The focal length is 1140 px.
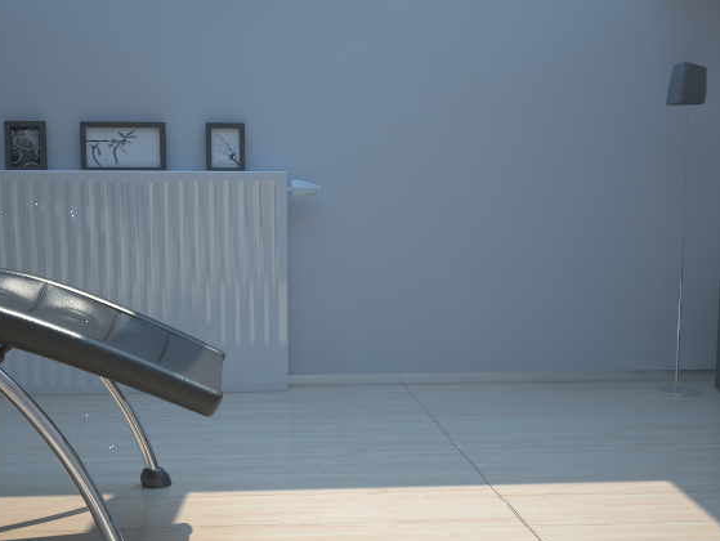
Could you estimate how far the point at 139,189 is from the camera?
407cm

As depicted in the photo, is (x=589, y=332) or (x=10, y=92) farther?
(x=589, y=332)

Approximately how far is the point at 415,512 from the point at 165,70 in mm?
2199

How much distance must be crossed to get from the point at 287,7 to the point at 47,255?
1.24 m

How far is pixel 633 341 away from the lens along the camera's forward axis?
14.5 ft

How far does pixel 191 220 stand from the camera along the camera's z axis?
161 inches

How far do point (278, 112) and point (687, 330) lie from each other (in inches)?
70.2

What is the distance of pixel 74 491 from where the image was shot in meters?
2.75

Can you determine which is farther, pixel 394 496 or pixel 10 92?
pixel 10 92

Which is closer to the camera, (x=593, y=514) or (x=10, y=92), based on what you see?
(x=593, y=514)

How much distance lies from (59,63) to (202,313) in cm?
102

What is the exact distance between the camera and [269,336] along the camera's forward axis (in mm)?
4152

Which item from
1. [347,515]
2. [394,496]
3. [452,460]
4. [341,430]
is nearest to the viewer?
[347,515]

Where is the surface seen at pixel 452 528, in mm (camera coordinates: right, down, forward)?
(202, 561, 2450)

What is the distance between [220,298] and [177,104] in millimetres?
719

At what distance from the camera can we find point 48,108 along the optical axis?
4.14 meters

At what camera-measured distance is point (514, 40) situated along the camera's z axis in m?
4.30

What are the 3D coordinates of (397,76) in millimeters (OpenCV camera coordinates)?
(137, -710, 4263)

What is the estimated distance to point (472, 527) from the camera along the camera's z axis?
246cm

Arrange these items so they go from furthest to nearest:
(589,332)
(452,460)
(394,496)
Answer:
(589,332), (452,460), (394,496)

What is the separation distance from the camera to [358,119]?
4.26 m

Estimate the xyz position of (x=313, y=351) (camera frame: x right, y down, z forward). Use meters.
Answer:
(-0.17, 0.30, 4.30)

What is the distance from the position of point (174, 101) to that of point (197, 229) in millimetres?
482
